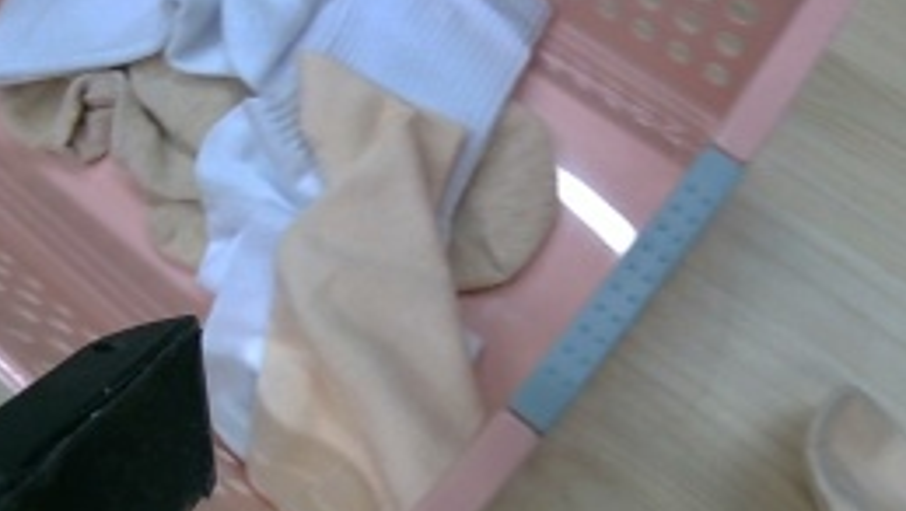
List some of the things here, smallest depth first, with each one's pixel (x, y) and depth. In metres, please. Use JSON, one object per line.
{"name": "beige sock", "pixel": [508, 208], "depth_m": 0.256}
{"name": "beige sock", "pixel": [152, 117], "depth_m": 0.265}

